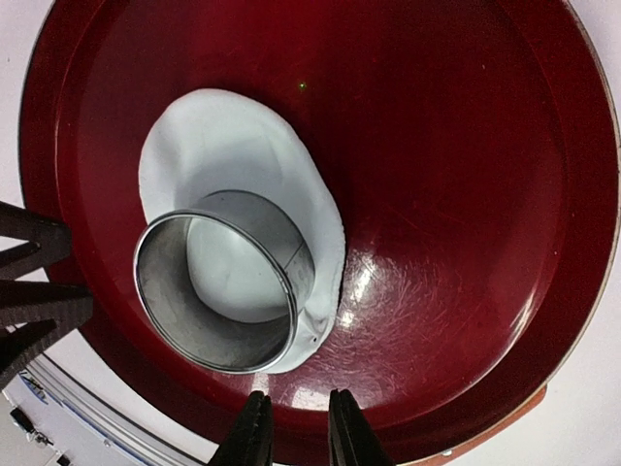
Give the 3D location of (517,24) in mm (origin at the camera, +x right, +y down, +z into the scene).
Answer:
(74, -72, 84)

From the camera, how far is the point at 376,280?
0.455 ft

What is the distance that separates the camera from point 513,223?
11.2 cm

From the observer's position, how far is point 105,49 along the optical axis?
0.136 metres

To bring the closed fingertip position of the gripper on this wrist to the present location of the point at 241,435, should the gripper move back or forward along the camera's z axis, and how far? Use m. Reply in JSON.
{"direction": "back", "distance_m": 0.026}

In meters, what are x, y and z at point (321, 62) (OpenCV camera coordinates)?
(0.007, -0.064, 0.113)

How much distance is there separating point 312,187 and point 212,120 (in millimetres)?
48

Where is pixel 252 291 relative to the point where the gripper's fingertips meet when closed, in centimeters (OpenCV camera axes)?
(-2.5, -2.5, 5.4)

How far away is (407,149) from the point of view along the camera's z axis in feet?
0.382

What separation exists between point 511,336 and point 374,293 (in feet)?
0.223

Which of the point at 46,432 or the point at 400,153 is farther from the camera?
the point at 46,432

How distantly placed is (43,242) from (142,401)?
217 mm

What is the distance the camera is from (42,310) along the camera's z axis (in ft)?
0.256

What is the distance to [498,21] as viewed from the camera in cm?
8.7

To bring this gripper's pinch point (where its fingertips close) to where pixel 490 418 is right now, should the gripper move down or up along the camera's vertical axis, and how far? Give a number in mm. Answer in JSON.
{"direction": "down", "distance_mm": 35}

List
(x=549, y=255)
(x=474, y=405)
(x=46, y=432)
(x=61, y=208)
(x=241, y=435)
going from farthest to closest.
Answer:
1. (x=46, y=432)
2. (x=61, y=208)
3. (x=474, y=405)
4. (x=549, y=255)
5. (x=241, y=435)

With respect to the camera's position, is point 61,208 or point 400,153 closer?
point 400,153

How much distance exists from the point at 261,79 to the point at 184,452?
0.333m

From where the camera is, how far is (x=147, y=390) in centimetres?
20.0

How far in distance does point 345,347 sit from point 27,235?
147 millimetres

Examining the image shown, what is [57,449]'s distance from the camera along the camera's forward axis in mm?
525

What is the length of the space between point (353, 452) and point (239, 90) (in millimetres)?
129

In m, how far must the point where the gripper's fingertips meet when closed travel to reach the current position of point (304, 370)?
0.079

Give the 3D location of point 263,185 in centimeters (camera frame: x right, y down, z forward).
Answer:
(-1.6, -1.9, 13.0)

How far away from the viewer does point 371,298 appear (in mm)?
143

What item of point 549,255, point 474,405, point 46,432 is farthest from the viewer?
point 46,432

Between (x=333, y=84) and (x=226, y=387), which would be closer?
(x=333, y=84)
